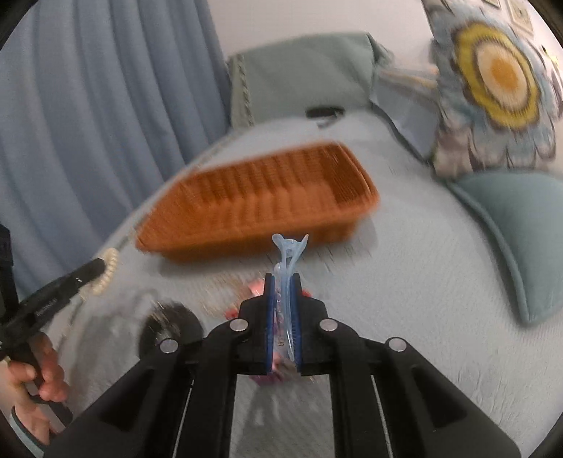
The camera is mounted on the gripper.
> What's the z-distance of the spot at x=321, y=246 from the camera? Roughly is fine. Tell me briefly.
I'd estimate 25 centimeters.
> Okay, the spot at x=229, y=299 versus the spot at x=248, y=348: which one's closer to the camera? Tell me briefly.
That would be the spot at x=248, y=348.
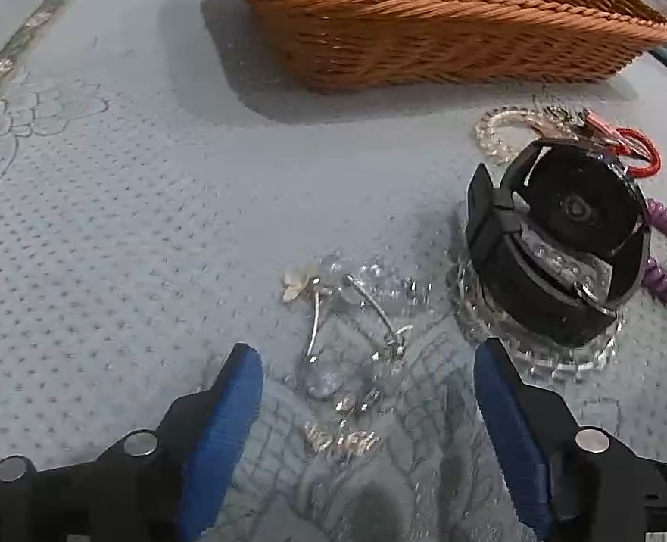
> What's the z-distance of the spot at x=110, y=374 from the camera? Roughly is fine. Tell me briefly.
I'd estimate 12 centimeters.
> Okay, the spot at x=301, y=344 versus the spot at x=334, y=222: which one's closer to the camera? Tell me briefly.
That would be the spot at x=301, y=344.
